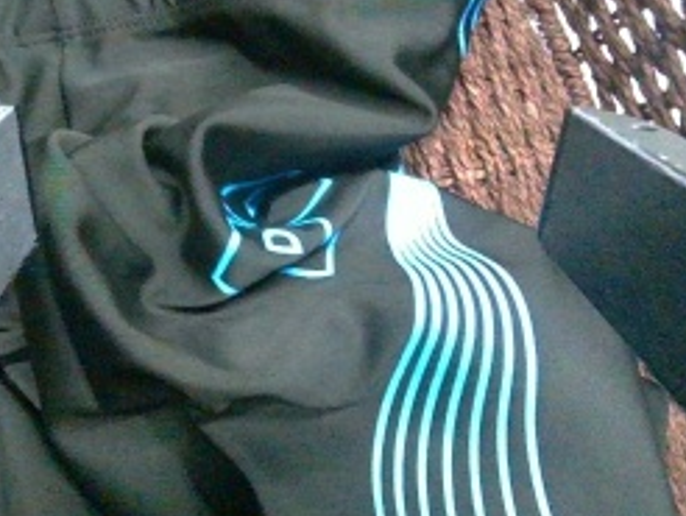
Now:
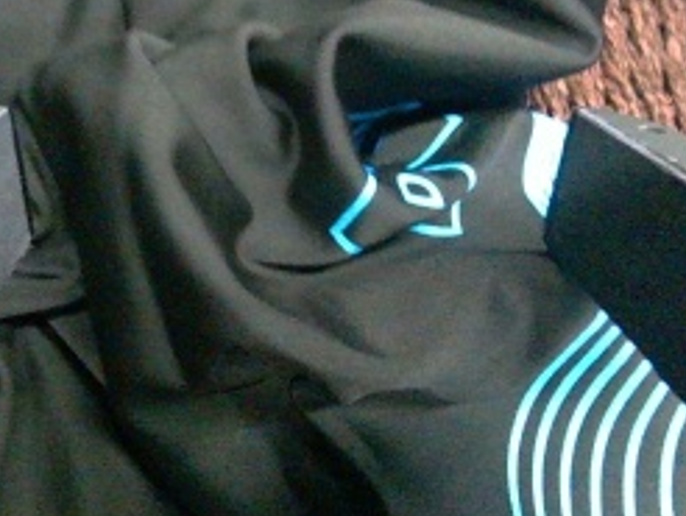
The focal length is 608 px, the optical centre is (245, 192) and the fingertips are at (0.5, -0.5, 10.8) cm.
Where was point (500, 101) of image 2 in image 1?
[361, 166]
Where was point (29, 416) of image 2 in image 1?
out of view
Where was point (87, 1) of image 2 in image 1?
[34, 101]
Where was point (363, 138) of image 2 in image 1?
[260, 200]
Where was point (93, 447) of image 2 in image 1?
[38, 471]
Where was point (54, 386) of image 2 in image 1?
[5, 421]
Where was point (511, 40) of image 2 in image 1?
[360, 117]
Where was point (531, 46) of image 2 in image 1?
[376, 121]
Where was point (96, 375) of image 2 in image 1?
[39, 409]
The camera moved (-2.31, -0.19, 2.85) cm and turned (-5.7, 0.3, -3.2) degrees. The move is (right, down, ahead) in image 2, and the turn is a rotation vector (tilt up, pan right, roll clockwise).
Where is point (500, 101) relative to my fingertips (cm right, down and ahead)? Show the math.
Same point in image 1: (361, 166)
Lens distortion: small
Corrected for the turn = (361, 166) rotated by (5.7, -0.3, 3.2) degrees = (362, 112)
Parallax in x = 362 - 500 = -138 px
Pixels from centre = 362 - 245 = 117 px
Depth = (focal length * move right - pixels from centre * move ahead) / parallax = (608 * (-2.31) - 117 * 2.85) / (-138) = (-1404.48 - 333.45) / (-138) = -1737.93 / (-138) = 12.6 cm
Right of the camera = (x - centre x) * depth / focal length = (500 - 245) * 12.6 / 608 = 5.3 cm
Down from the camera = (y - centre y) * depth / focal length = (101 - 192) * 12.6 / 608 = -1.9 cm
From the fingertips = (right, down, depth) - fingertips = (5.3, -1.9, 12.6) - (0.5, -0.5, 10.8) = (4.8, -1.4, 1.8) cm
Between the fingers? no
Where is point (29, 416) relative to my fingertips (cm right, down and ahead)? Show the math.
Same point in image 1: out of view, so can't triangulate
Estimated depth ≈ 12.4 cm
Right of the camera = (x - centre x) * depth / focal length = (29 - 245) * 12.4 / 608 = -4.4 cm
Down from the camera = (y - centre y) * depth / focal length = (416 - 192) * 12.4 / 608 = 4.6 cm
From the fingertips = (right, down, depth) - fingertips = (-4.4, 4.6, 12.4) - (0.5, -0.5, 10.8) = (-4.9, 5.1, 1.6) cm
Between the fingers? no
